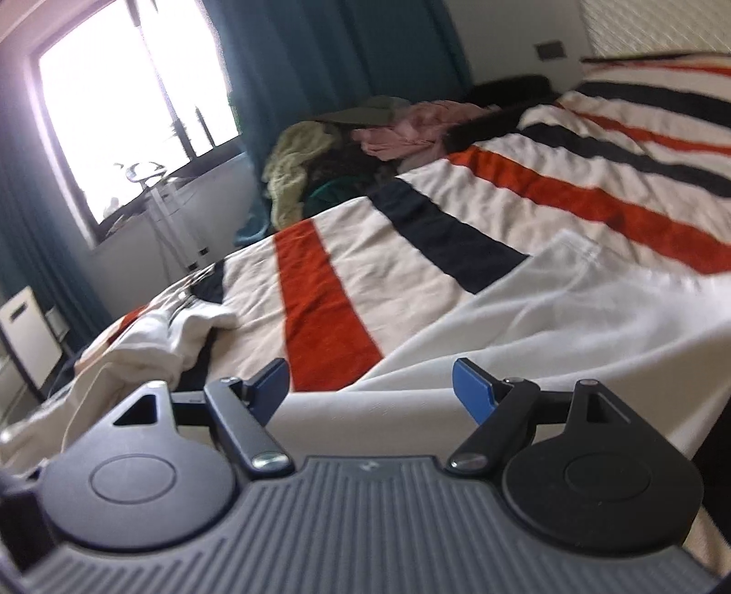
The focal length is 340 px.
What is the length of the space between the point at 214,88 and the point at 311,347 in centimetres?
184.5

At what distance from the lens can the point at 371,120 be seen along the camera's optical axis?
4.740 ft

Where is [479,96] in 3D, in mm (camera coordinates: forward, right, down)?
(1720, 623, -1108)

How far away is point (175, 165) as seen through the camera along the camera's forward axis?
1.639 meters

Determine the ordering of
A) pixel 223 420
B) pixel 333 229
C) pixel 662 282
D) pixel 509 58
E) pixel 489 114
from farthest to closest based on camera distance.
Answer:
pixel 509 58 → pixel 489 114 → pixel 333 229 → pixel 662 282 → pixel 223 420

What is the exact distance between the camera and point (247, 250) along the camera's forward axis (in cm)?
70.8

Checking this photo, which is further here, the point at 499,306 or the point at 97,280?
the point at 97,280

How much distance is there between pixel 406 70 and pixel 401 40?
197 millimetres

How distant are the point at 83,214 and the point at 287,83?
140.6cm

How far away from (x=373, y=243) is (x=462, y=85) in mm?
1839

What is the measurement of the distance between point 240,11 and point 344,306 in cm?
179.4

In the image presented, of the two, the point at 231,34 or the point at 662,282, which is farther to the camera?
the point at 231,34

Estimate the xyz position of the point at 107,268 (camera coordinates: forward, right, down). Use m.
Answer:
(1.523, -1.523, -0.093)

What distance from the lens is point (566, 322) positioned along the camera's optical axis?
9.84 inches

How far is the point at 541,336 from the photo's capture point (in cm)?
25.3

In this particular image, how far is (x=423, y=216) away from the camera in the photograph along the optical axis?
1.860 feet

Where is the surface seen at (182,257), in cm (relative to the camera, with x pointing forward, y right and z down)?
(154.0, -96.7, -14.1)

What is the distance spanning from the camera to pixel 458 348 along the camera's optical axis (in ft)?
0.923

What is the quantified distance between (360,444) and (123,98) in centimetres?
218.7

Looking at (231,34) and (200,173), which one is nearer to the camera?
(231,34)

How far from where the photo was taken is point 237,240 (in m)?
1.530

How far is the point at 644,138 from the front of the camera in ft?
1.703

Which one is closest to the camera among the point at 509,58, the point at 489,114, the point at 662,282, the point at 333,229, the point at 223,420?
the point at 223,420
